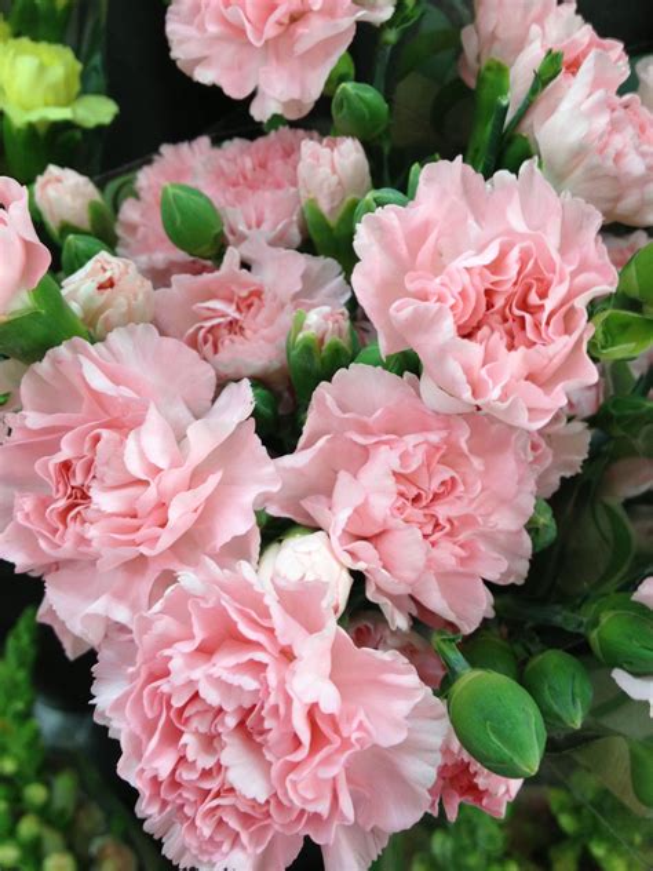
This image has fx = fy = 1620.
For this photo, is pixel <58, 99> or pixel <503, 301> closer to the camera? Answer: pixel <503, 301>
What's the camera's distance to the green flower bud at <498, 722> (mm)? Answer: 312 mm
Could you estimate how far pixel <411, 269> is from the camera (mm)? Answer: 313 mm
